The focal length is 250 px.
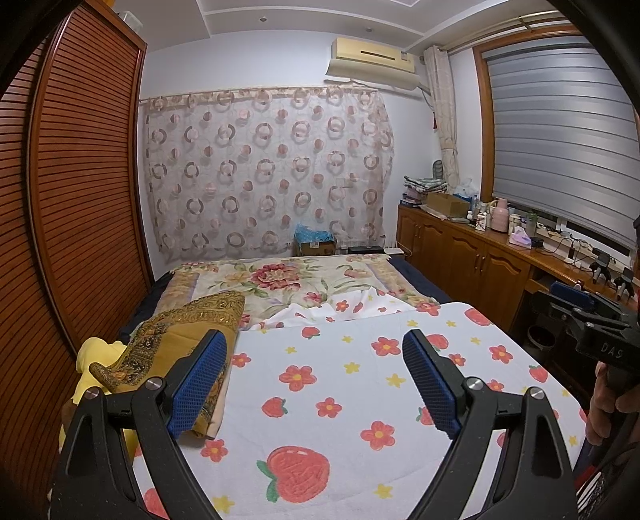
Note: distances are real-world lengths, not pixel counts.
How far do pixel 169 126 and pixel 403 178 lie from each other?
7.229ft

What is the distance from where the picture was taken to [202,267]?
4.437 feet

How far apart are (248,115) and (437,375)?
2176mm

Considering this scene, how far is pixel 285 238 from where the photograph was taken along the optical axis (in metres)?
2.171

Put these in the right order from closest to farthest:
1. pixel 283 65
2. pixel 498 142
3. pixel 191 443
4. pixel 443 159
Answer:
pixel 191 443 < pixel 498 142 < pixel 283 65 < pixel 443 159

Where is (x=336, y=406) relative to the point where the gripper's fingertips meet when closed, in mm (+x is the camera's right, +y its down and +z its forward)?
(30, 152, 168)

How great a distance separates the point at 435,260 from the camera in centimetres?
180.6

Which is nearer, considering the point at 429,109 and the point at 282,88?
the point at 282,88

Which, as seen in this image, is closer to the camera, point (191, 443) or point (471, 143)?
point (191, 443)

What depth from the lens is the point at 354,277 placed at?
131.0 centimetres

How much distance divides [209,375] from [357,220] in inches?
87.49

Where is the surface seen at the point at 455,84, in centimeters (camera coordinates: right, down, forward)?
(130.9, -171.5, 152.1)

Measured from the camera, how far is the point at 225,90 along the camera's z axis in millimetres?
1571

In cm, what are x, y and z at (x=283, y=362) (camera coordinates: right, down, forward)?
(-5.1, 15.2, 37.9)

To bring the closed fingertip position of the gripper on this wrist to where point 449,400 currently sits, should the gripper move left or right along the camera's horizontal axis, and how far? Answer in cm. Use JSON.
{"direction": "right", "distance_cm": 4.5}

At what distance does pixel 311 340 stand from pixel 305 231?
1794 millimetres

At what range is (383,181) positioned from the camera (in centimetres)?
212.2

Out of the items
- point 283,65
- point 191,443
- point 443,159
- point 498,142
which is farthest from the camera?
point 443,159

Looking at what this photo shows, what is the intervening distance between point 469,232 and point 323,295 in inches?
43.24

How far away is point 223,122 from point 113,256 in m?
1.459

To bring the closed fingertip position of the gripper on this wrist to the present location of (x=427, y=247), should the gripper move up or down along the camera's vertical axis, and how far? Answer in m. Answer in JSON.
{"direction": "up", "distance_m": 0.218}

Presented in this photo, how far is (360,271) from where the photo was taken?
138.7 centimetres

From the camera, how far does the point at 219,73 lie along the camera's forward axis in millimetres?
1493

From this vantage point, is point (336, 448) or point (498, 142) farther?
point (498, 142)

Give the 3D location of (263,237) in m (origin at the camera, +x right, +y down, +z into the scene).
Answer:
(-0.454, -0.276, 2.127)

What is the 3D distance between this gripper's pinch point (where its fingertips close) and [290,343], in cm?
31.0

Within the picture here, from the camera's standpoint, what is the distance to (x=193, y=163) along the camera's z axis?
5.772 ft
